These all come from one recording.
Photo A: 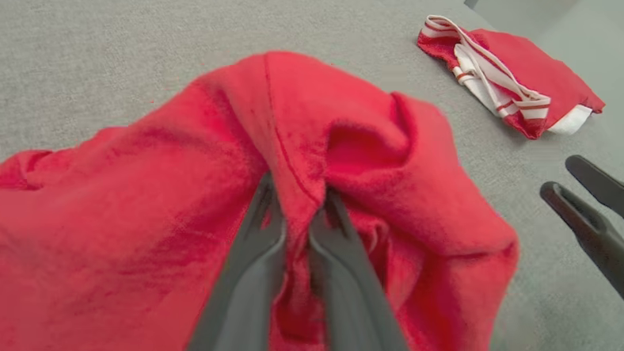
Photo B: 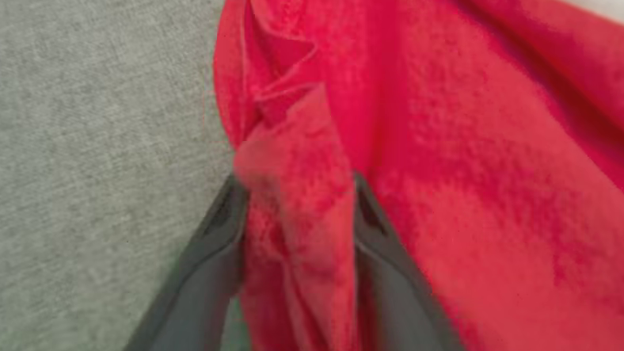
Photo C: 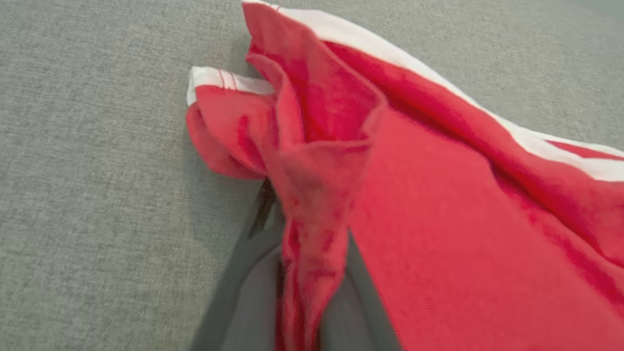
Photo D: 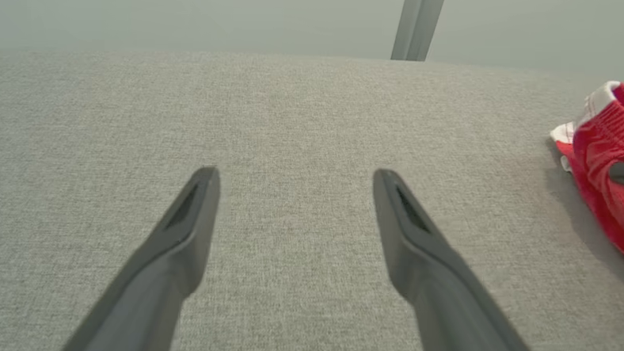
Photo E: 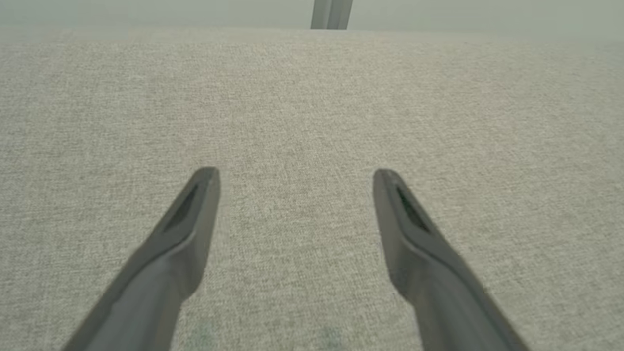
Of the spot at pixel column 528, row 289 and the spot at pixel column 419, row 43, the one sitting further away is the spot at pixel column 419, row 43.
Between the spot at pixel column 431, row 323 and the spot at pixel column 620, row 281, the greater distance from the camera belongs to the spot at pixel column 620, row 281.
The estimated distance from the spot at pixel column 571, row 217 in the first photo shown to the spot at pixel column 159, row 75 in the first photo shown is 261 mm.
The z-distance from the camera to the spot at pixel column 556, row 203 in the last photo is 220 mm.
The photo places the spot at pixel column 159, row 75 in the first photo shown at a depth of 268 mm.
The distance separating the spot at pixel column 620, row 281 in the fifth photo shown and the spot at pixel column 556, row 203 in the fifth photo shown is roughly 48 mm.
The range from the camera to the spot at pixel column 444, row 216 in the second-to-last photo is 235 mm.
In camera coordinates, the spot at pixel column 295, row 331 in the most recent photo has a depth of 145 mm.
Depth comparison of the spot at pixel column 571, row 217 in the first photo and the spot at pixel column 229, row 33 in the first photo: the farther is the spot at pixel column 229, row 33 in the first photo.
